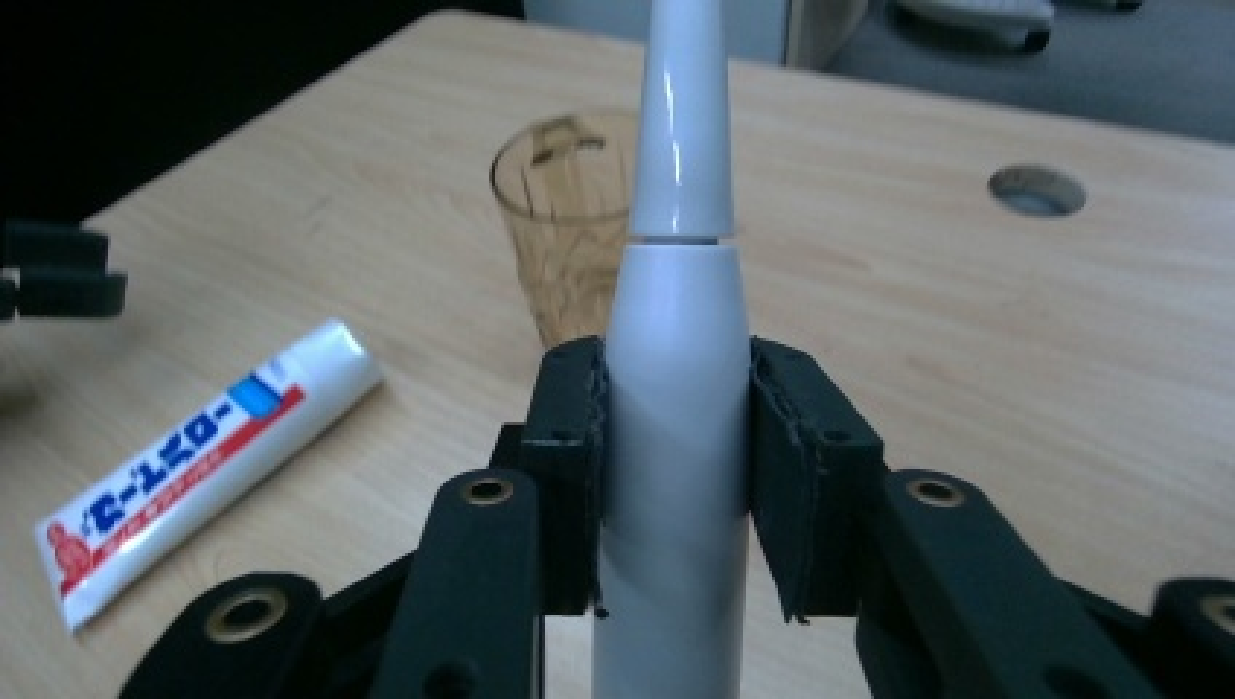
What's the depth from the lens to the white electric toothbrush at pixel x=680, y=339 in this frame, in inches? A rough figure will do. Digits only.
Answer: 4
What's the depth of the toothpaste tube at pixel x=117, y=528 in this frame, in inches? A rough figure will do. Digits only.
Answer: 10
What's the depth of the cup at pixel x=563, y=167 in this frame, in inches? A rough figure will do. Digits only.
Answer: 11
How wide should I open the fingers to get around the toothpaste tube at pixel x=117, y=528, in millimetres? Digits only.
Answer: 40
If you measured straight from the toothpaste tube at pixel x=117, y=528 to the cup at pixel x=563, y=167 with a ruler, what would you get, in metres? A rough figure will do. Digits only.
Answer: 0.24
